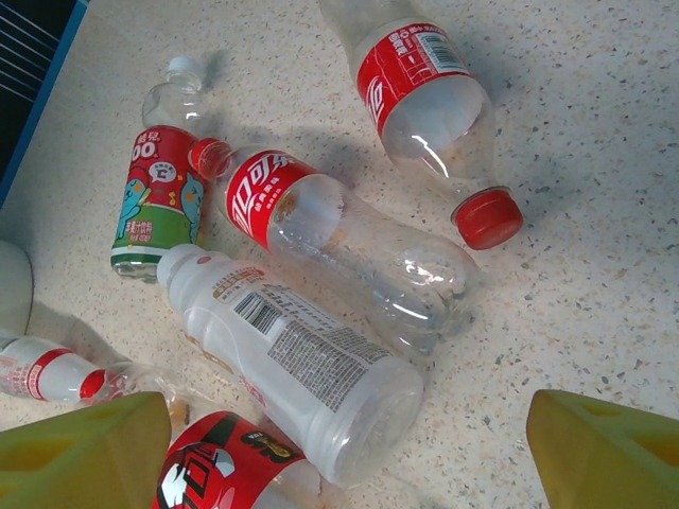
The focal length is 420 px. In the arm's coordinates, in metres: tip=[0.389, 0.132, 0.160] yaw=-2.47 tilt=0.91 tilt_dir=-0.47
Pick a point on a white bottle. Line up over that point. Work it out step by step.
White bottle: pixel (345, 398)
Spot straight below the gripper: (481, 407)
Gap right in the image ≈ -0.045 m
Gap up in the image ≈ 0.005 m
Image right, in the arm's axes = (cos(yaw), sin(yaw)) = (cos(-2.47), sin(-2.47)) = (-0.783, -0.622)
Image up, in the arm's axes = (-sin(yaw), cos(yaw)) = (0.622, -0.783)
Move = gap right × image right + gap up × image up = -0.045 × (-0.783, -0.622) + 0.005 × (0.622, -0.783) = (0.038, 0.024) m
New position = tip + move = (0.389, 0.132) + (0.038, 0.024) = (0.427, 0.156) m
Distance to move = √(0.038² + 0.024²) = 0.045 m
Lined up to begin with (within 0.02 m)? 0.045 ≥ 0.02, so no
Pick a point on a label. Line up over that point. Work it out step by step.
Label: pixel (416, 55)
Spot straight below the gripper: (481, 407)
Gap right in the image ≈ 0.001 m
Gap up in the image ≈ 0.176 m
Image right, in the arm's axes = (cos(yaw), sin(yaw)) = (cos(-2.47), sin(-2.47)) = (-0.783, -0.622)
Image up, in the arm's axes = (-sin(yaw), cos(yaw)) = (0.622, -0.783)
Move = gap right × image right + gap up × image up = 0.001 × (-0.783, -0.622) + 0.176 × (0.622, -0.783) = (0.109, -0.138) m
New position = tip + move = (0.389, 0.132) + (0.109, -0.138) = (0.498, -0.006) m
Distance to move = √(0.109² + (-0.138)²) = 0.176 m
Lined up to begin with (within 0.02 m)? 0.176 ≥ 0.02, so no
